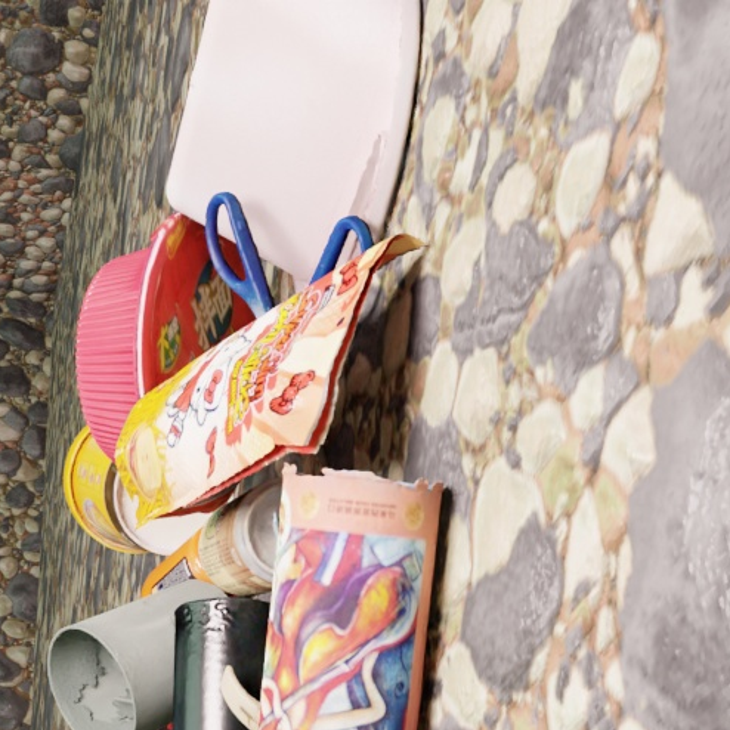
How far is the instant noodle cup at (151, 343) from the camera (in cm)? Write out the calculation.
Edges: (86, 425), (229, 286)
Actual size ≈ 12.7 cm
Size in pixels = √((229 - 86)² + (425 - 286)²) = 199 px
Focal length ≈ 1360 px
Depth = focal length × actual size / size in pixels = 1360 × 12.7 / 199 = 86.8 cm
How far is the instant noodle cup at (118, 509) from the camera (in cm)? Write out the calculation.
Edges: (67, 450), (193, 535)
Actual size ≈ 11.6 cm
Size in pixels = √((193 - 67)² + (535 - 450)²) = 152 px
Depth = focal length × actual size / size in pixels = 1360 × 11.6 / 152 = 103.8 cm
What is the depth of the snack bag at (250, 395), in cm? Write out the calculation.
Edges: (117, 445), (422, 245)
Actual size ≈ 18.2 cm
Size in pixels = √((422 - 117)² + (445 - 245)²) = 365 px
Depth = focal length × actual size / size in pixels = 1360 × 18.2 / 365 = 67.8 cm
